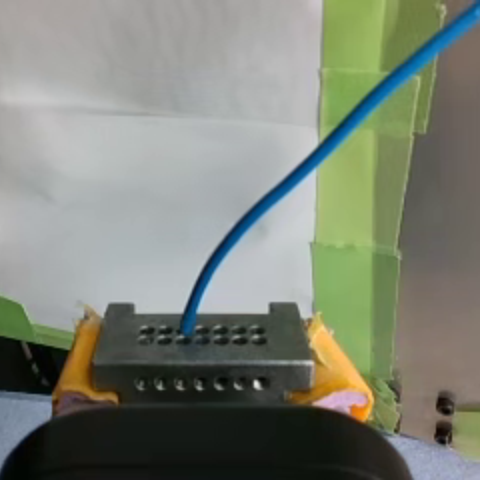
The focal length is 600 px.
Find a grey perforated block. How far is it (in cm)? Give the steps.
Location: (205, 347)
Edge pixels: (95, 353), (309, 353)
Span in pixels = 309 - 95 = 214 px
Actual span ≈ 3.9 cm
Distance from the camera = focal length × actual span / span in pixels = 600 × 3.9 / 214 = 10.9 cm
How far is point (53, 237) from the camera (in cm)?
41.6
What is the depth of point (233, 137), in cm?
28.9
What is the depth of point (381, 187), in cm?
27.3
